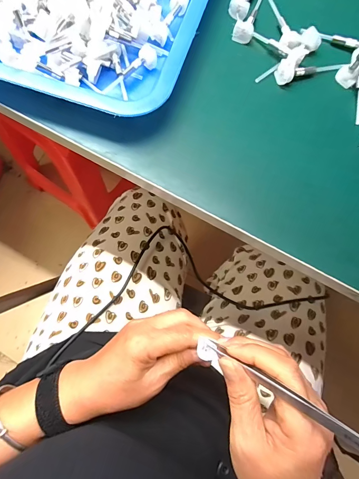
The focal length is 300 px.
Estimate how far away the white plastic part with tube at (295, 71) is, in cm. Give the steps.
Edge pixels: (255, 81), (345, 64)
Actual size ≈ 8.4 cm
Apparent size = √((345 − 255)² + (81 − 64)²) = 92 px
Depth = focal length × actual size ÷ apparent size = 300 × 8.4 ÷ 92 = 27.4 cm
